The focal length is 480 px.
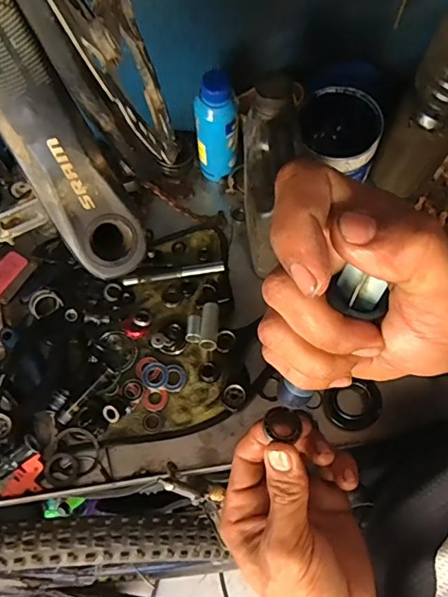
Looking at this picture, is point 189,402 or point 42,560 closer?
point 189,402

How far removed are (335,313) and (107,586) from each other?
1223mm

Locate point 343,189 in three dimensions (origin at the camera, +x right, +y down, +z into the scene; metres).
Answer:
(0.045, -0.041, 0.180)

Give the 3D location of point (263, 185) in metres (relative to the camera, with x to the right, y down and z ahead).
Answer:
(0.037, -0.107, 0.454)

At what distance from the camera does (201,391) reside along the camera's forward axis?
52.9 cm

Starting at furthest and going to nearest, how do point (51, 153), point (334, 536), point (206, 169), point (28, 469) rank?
point (206, 169)
point (28, 469)
point (334, 536)
point (51, 153)

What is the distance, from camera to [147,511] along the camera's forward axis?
2.310 feet

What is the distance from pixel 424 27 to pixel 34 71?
47.1cm

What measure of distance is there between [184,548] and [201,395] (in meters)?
0.323

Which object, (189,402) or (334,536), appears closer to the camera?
(334,536)

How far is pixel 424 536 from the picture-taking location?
0.299 m

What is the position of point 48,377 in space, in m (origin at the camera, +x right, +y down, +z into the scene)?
(-0.194, 0.088, 0.533)

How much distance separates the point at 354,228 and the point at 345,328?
0.140 feet

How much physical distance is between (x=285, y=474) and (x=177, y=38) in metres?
0.459

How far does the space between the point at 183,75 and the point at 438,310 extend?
18.69 inches

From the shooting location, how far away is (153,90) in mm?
239

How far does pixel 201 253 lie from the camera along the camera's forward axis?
0.592 m

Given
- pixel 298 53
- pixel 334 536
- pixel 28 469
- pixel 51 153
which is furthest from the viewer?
pixel 298 53

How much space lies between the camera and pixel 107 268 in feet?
0.995

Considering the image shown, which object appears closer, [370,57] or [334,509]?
[334,509]

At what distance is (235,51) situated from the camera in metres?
0.547

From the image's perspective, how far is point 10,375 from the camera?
52.7 centimetres

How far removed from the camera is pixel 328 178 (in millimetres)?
176
